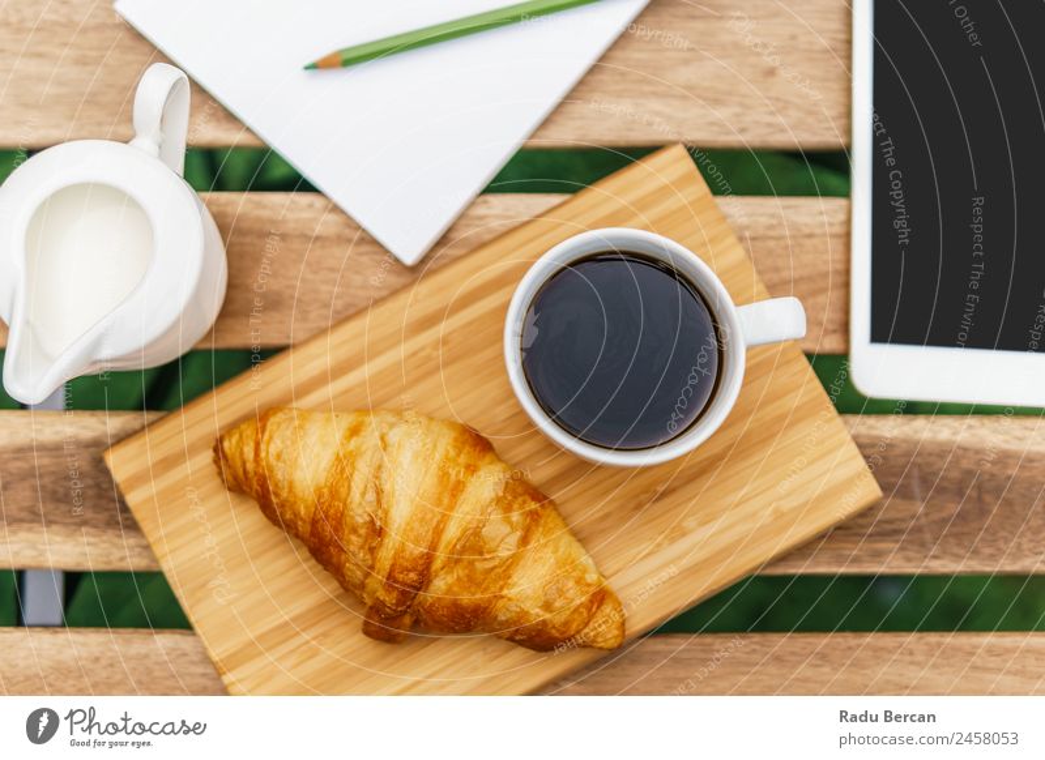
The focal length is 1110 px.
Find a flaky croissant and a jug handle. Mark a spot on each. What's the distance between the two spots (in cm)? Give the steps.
Flaky croissant: at (422, 526), depth ~ 40.4 cm
Jug handle: at (162, 115), depth ~ 41.8 cm
Gap across the image ~ 18.3 cm
Depth gap = 41.8 - 40.4 = 1.4 cm
Straight-line distance = sqrt(gap across the image**2 + depth gap**2) = sqrt(18.3**2 + 1.4**2) = 18.4 cm
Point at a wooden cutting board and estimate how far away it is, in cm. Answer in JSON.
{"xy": [466, 383], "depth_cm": 44.3}
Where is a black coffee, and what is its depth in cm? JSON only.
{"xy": [619, 350], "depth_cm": 40.8}
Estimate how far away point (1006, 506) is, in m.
0.471
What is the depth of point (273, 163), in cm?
45.8
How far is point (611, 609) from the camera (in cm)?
42.6
